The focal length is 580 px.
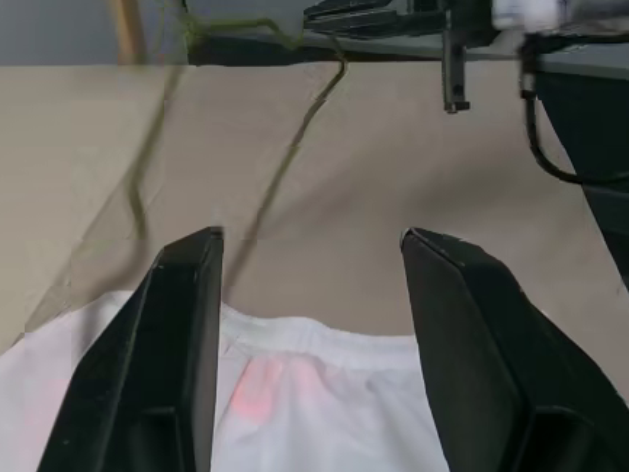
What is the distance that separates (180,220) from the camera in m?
0.44

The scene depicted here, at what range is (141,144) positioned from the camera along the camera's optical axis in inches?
21.20

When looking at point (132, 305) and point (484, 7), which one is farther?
point (484, 7)

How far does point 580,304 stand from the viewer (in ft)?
1.22

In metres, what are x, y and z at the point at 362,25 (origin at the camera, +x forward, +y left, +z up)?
(0.332, -0.027, 0.123)

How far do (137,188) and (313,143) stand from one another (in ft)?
0.54

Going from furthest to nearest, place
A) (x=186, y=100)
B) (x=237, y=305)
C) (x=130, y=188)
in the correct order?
(x=186, y=100) > (x=130, y=188) > (x=237, y=305)

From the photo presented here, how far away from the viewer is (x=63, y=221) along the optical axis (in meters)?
0.44

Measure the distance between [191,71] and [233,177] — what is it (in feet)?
0.81

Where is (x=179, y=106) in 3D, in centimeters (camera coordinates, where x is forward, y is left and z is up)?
(59.9, 14.6, 13.9)

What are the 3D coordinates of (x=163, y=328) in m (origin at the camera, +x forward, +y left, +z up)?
(0.068, 0.018, -0.011)

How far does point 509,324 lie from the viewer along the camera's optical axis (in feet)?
0.24

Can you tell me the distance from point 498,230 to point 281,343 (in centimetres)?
19.2

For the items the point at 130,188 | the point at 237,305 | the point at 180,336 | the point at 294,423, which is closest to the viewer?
the point at 180,336

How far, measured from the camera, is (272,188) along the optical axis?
0.47 m

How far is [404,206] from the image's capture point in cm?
45.0

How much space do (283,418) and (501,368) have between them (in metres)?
0.24

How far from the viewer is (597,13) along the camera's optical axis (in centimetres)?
33.9

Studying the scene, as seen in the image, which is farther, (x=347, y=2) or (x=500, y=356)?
(x=347, y=2)

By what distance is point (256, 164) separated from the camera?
0.51 meters

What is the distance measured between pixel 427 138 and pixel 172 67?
1.109ft
